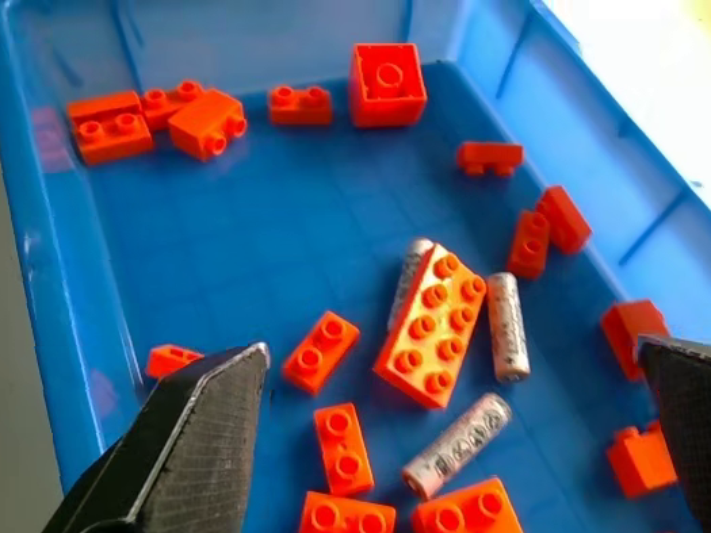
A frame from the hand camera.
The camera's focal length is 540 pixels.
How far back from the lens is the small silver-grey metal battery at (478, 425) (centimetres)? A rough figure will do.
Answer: 19 cm
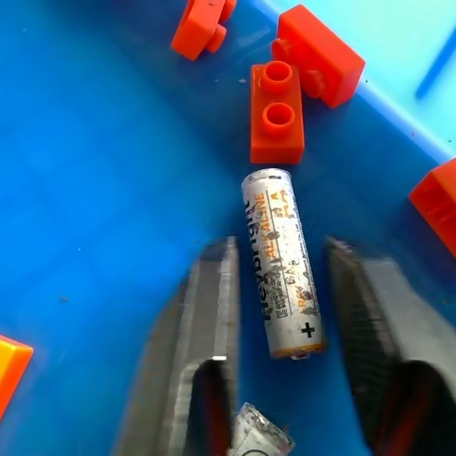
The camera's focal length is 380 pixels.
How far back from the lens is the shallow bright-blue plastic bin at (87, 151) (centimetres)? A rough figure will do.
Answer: 12 cm
